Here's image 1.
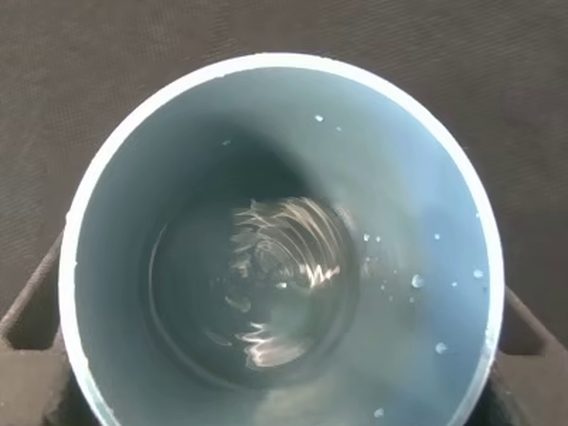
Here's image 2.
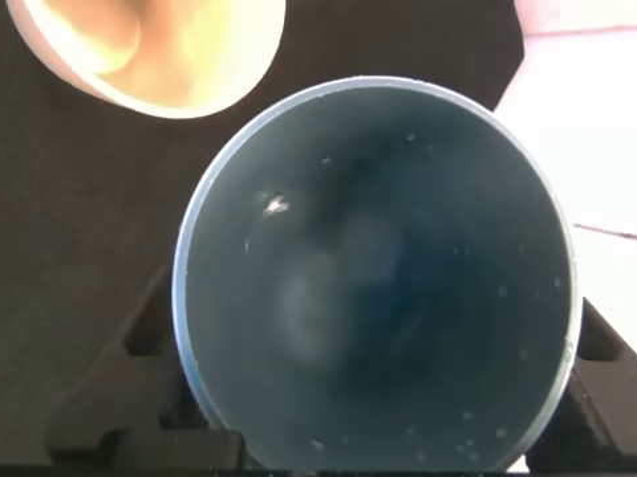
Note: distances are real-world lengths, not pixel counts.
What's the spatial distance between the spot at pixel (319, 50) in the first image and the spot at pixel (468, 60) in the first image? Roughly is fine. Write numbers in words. Fifty-six millimetres.
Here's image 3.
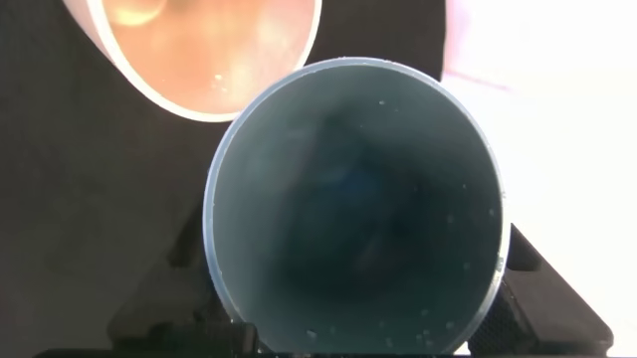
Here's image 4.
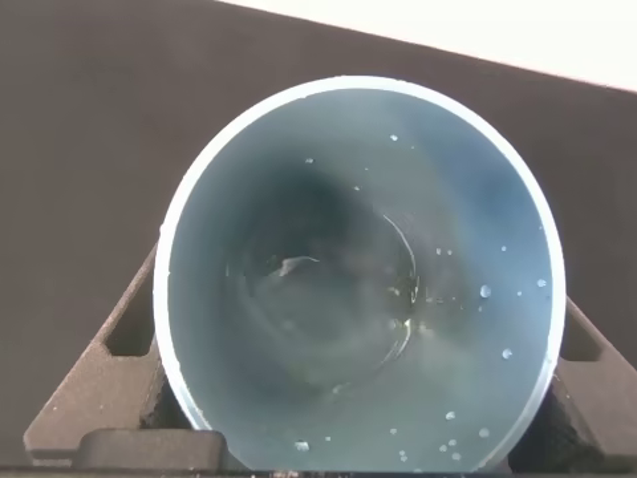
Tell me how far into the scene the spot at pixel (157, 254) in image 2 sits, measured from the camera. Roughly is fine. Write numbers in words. Two hundred fifty millimetres.
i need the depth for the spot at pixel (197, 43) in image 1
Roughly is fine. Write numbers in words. One hundred eighty-seven millimetres.
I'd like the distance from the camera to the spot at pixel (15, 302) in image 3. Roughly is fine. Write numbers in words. One hundred ninety-seven millimetres.
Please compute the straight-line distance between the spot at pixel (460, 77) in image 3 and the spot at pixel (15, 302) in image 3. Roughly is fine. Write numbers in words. Five hundred twenty-one millimetres.
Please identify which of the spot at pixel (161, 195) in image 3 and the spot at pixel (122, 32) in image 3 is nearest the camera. The spot at pixel (122, 32) in image 3.
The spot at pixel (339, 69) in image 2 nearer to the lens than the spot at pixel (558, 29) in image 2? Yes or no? Yes.
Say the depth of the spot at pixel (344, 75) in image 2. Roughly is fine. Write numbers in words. Three hundred three millimetres.
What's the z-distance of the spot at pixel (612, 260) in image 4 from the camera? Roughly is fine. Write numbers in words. Three hundred seventy-three millimetres.
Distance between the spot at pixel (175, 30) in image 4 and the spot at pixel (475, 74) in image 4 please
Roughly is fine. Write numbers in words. Two hundred seventy-six millimetres.
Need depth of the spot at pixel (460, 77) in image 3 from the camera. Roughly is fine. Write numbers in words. Four hundred fifty-eight millimetres.
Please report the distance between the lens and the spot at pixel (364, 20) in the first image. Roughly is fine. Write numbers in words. One hundred eighty-nine millimetres.
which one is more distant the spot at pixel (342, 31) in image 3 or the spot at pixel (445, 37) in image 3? The spot at pixel (445, 37) in image 3.
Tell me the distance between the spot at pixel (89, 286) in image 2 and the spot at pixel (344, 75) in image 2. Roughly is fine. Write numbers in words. Two hundred twelve millimetres.
